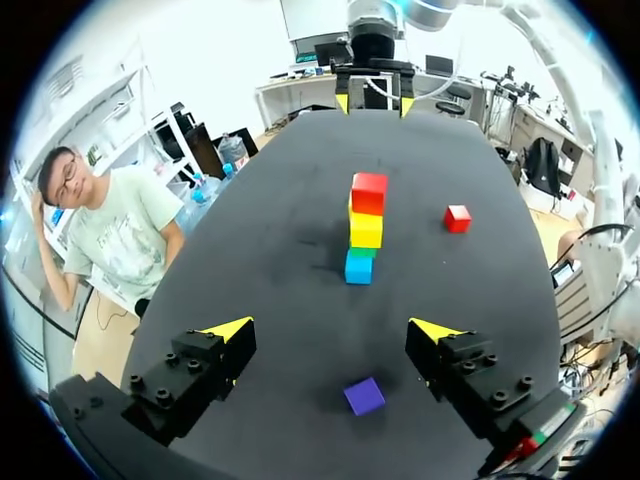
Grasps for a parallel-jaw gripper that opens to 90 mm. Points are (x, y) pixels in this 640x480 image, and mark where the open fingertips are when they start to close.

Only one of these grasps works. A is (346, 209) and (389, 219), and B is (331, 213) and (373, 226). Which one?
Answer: A

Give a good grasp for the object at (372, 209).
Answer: [[340, 214], [394, 221]]

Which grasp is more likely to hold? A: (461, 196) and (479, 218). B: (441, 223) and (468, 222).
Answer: B

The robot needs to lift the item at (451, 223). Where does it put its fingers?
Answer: [[437, 207], [473, 239]]

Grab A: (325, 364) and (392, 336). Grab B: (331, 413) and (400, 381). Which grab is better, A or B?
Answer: B

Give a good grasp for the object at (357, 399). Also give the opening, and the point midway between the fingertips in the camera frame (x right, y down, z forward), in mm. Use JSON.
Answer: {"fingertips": [[340, 405], [388, 384]], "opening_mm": 52, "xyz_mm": [35, 152, 170]}

